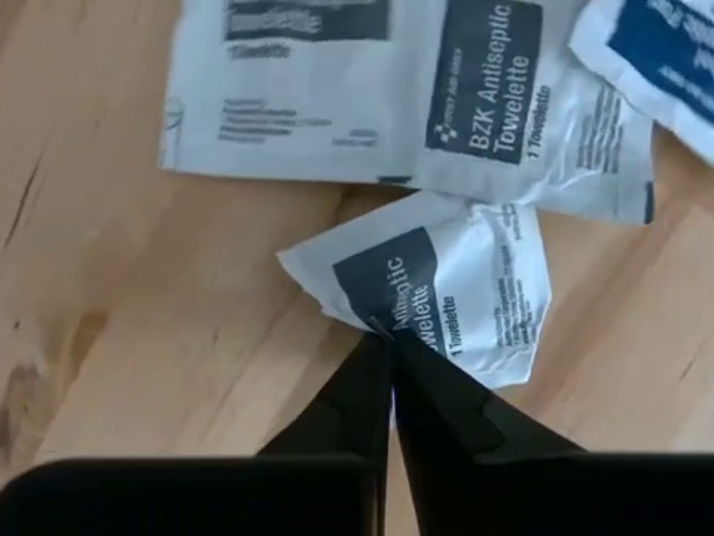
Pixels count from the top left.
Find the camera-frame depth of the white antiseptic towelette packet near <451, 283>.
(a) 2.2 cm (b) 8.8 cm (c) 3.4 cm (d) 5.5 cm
b
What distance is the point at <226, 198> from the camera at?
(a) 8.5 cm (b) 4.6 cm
a
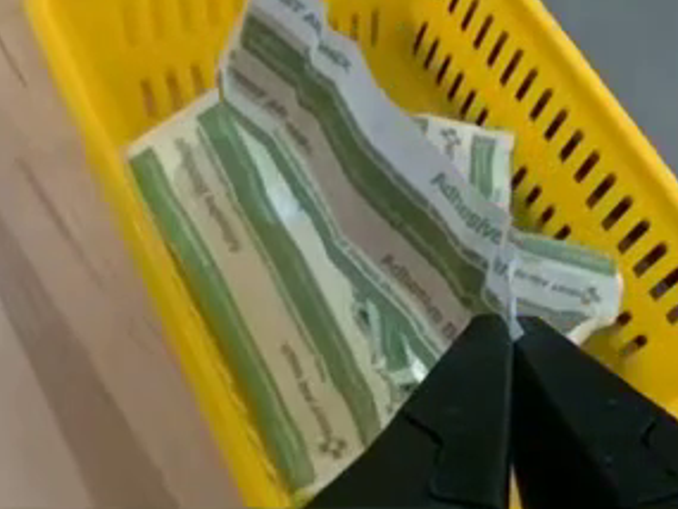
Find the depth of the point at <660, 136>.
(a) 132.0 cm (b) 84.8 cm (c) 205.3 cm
a
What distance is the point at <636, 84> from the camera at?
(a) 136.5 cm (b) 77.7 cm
a
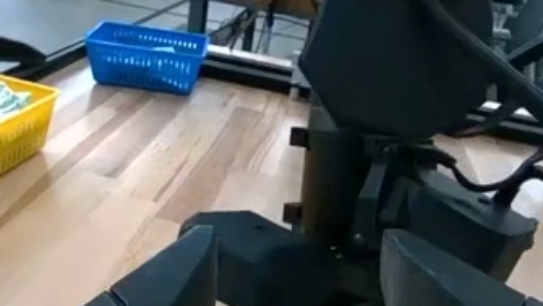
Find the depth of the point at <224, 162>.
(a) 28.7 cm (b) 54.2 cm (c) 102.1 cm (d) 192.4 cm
b
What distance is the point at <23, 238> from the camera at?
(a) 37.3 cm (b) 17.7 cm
a
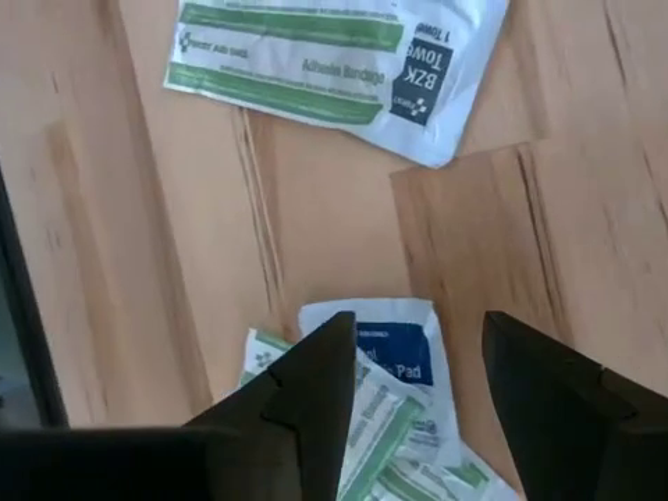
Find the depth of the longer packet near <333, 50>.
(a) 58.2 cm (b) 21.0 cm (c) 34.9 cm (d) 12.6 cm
d
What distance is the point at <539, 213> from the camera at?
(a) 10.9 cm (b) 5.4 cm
a
